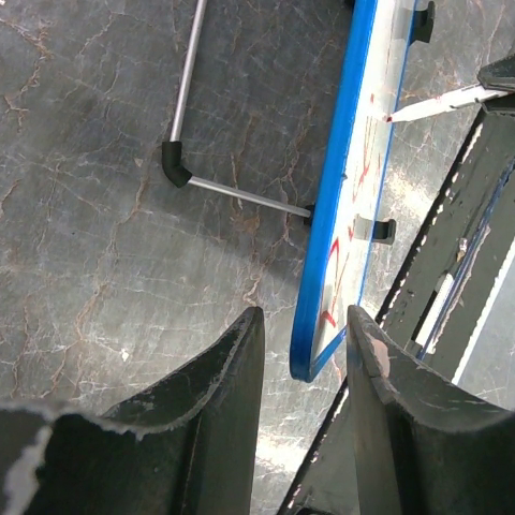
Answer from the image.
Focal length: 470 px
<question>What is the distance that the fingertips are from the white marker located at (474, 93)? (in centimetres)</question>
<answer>16.5 cm</answer>
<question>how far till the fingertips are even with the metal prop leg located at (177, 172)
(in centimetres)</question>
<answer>12.1 cm</answer>
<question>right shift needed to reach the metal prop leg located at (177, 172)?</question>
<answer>no</answer>
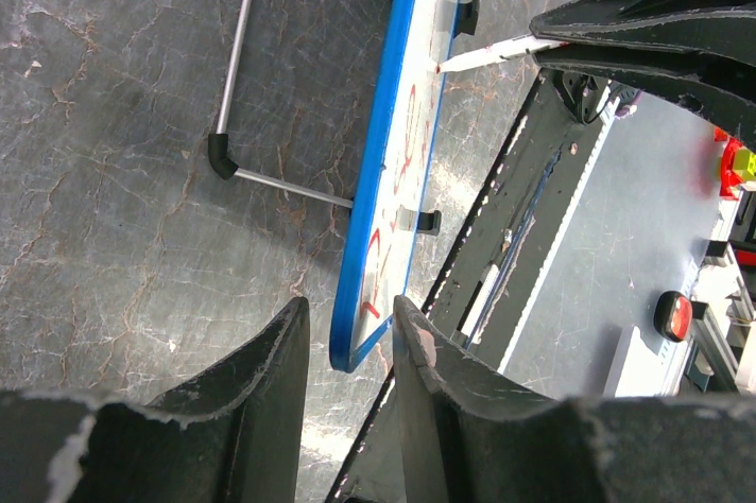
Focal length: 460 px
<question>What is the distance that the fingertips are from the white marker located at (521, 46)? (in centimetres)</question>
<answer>17.1 cm</answer>
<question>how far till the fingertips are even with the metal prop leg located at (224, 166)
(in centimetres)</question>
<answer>12.0 cm</answer>
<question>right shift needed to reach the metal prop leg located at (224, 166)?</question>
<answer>no</answer>
